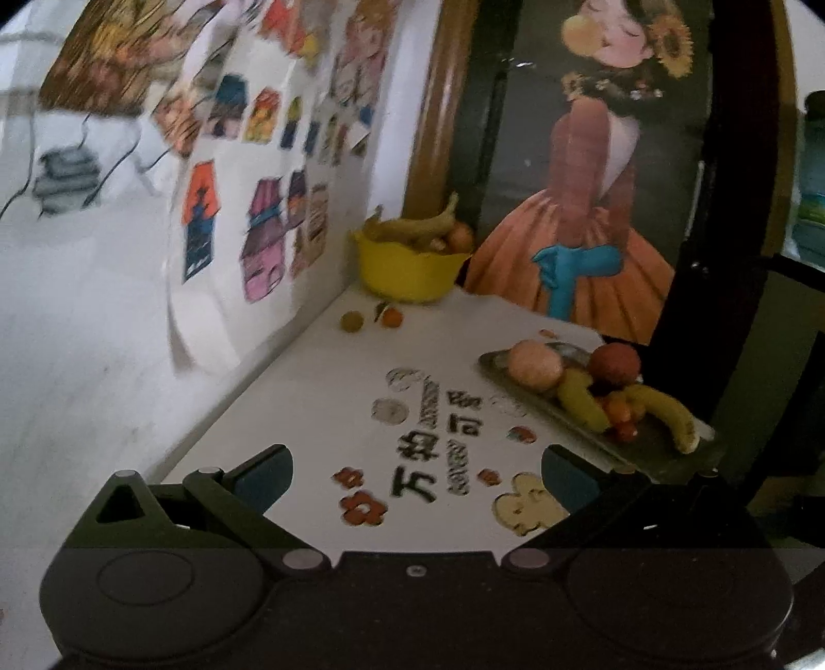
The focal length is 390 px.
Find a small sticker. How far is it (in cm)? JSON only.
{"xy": [388, 410], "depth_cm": 35.2}
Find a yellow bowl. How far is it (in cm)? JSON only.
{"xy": [399, 273], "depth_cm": 59.3}
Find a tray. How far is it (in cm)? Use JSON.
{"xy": [654, 454], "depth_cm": 33.8}
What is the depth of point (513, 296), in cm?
100.6
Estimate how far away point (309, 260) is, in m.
0.436
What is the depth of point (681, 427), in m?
0.349
